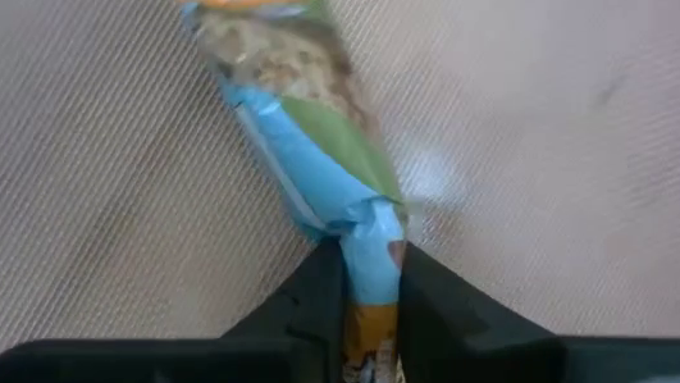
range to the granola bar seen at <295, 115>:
92 mm
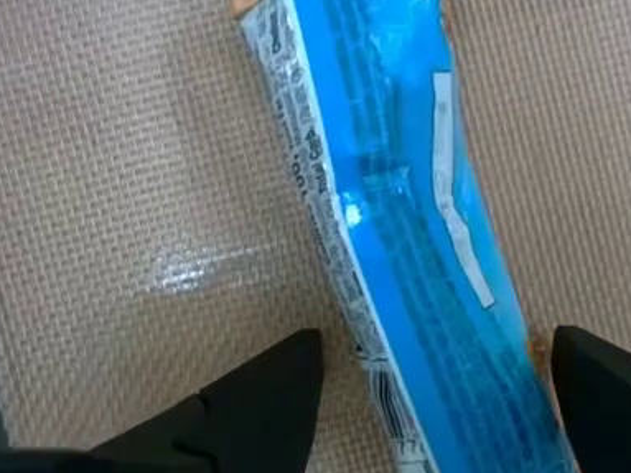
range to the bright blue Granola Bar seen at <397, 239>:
90 mm
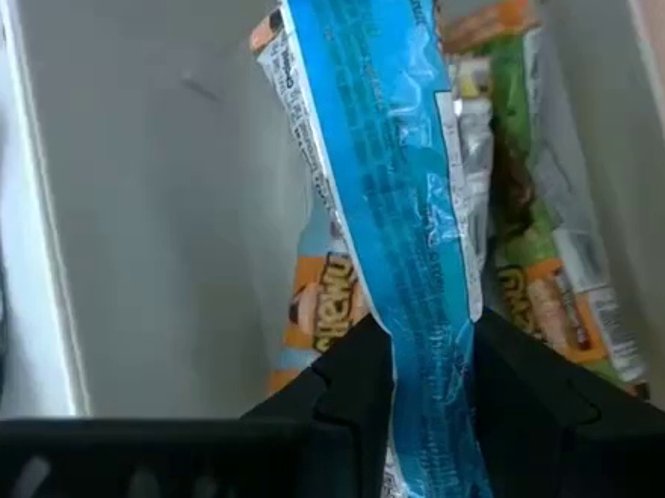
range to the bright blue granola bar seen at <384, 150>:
88 mm
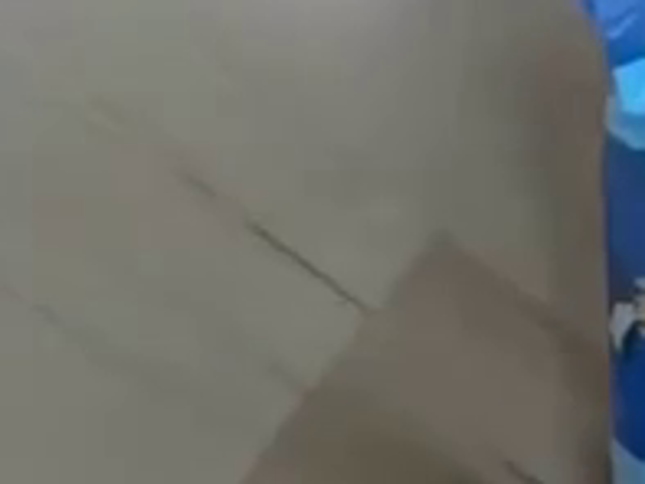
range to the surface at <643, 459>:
85 mm
